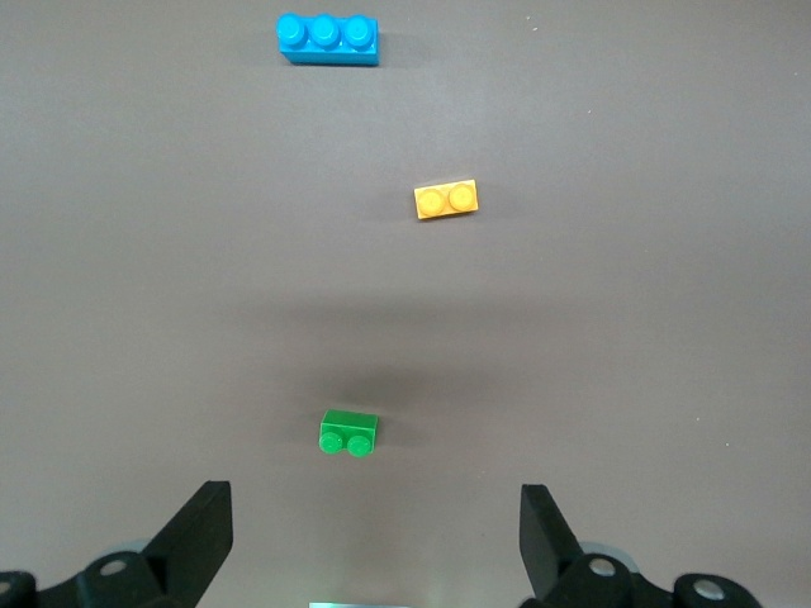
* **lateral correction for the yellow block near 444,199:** right
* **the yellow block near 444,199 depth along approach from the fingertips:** 36.0 cm
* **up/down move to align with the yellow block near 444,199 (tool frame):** 14.5 cm up
